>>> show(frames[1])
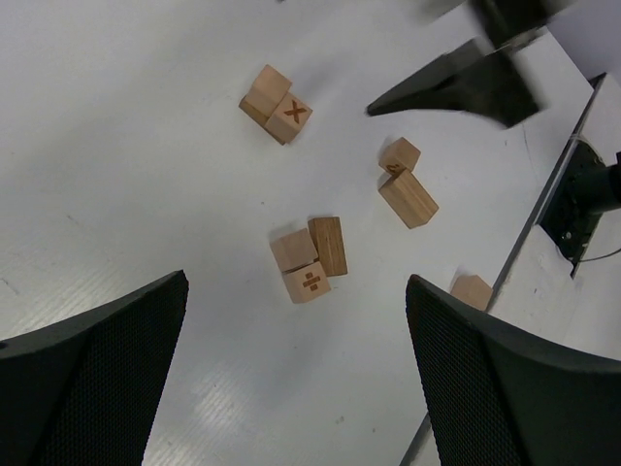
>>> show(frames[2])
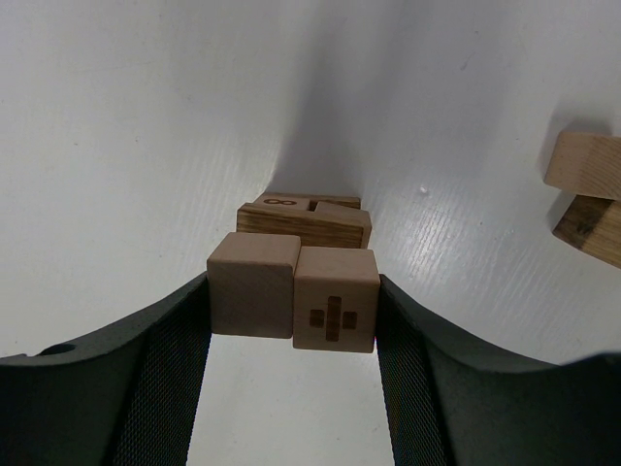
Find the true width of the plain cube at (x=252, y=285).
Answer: 0.029 m
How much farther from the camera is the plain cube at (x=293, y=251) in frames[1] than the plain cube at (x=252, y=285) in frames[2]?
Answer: 0.220 m
